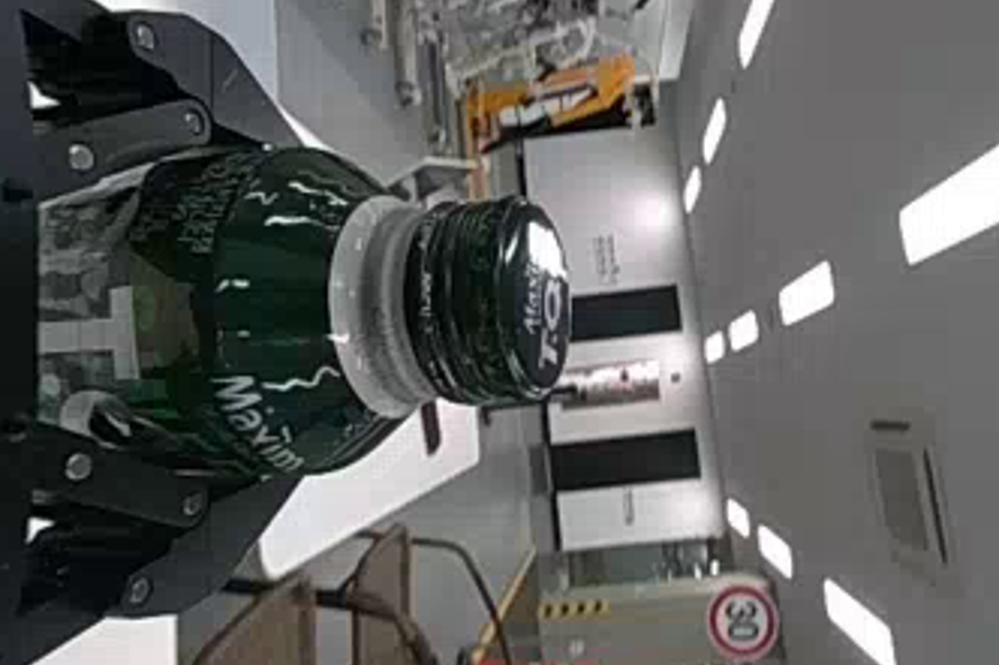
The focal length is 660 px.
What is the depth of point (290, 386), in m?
0.116
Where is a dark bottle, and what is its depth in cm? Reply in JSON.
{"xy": [272, 305], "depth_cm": 11.3}
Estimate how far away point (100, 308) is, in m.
0.117
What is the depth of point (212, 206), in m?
0.115
